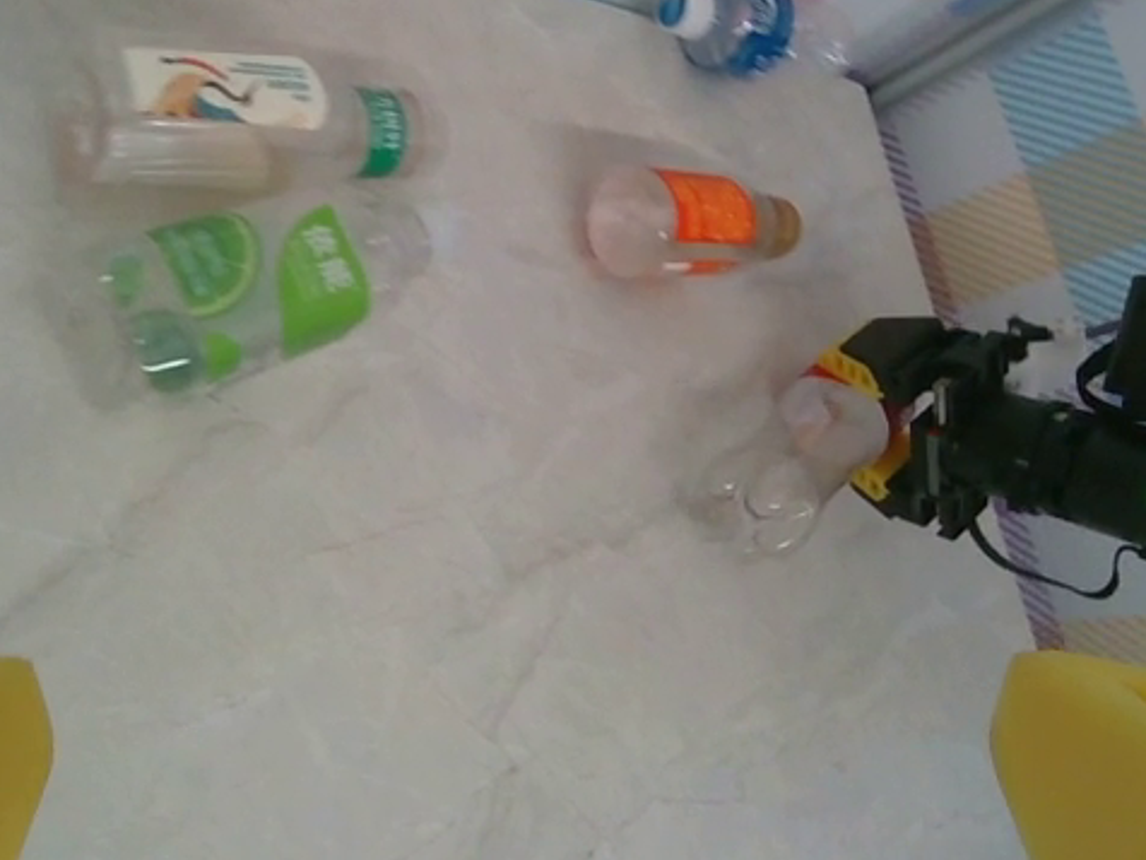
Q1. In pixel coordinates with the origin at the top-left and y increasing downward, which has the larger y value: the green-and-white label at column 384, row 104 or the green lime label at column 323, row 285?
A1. the green lime label

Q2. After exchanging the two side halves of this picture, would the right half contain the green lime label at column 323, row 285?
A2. yes

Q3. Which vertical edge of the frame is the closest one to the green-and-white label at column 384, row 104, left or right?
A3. left

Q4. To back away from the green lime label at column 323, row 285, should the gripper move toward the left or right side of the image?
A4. right

